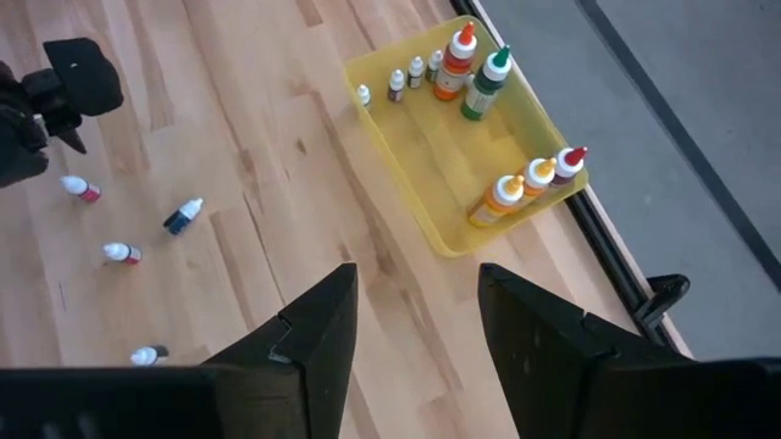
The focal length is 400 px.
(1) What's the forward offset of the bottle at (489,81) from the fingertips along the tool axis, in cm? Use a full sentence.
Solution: The axial distance from the jaws to the bottle at (489,81) is 37.3 cm.
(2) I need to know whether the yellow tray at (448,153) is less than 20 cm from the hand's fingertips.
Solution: nope
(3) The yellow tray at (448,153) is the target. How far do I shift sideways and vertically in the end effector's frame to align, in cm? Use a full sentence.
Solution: Move the gripper 6.6 cm to the right and 4.6 cm down.
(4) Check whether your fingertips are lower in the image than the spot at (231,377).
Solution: Nope.
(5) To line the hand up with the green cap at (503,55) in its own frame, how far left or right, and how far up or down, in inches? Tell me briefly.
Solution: Shift 4.4 in to the right and 2.7 in up.
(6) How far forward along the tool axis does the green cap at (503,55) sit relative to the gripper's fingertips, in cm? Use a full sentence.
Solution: The axial distance from the jaws to the green cap at (503,55) is 35.9 cm.
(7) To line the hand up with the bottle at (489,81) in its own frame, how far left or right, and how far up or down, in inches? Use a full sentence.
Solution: It's 4.1 in to the right and 1.6 in up in the gripper's frame.
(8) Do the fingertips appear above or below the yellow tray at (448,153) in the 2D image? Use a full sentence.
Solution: The fingertips appear below the yellow tray at (448,153) in the 2D image.
